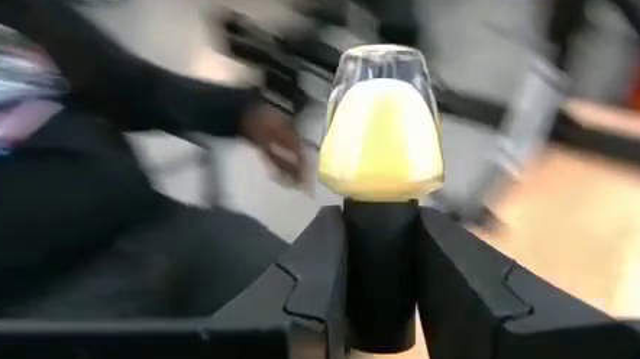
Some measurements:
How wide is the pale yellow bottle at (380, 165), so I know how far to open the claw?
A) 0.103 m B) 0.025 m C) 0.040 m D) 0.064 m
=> B) 0.025 m
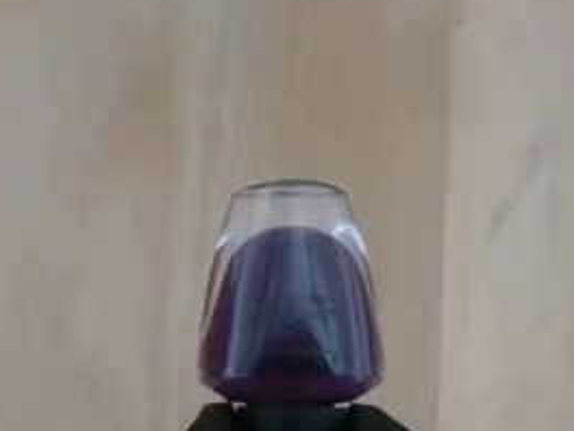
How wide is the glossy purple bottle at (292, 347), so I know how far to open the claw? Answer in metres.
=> 0.022 m.
